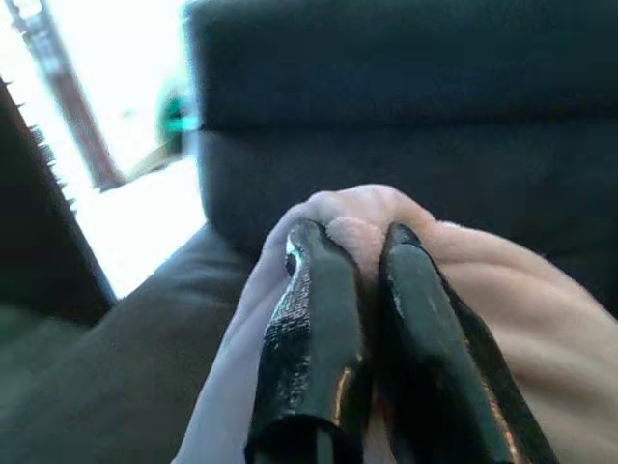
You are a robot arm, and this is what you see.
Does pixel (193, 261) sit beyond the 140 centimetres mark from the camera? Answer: no
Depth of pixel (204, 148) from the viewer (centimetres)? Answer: 65.3 centimetres
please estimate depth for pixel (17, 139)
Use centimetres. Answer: 90.8 centimetres
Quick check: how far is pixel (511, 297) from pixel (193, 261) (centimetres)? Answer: 57.4 centimetres
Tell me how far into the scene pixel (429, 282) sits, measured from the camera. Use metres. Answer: 0.065 metres
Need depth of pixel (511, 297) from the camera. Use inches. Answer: 3.7 inches
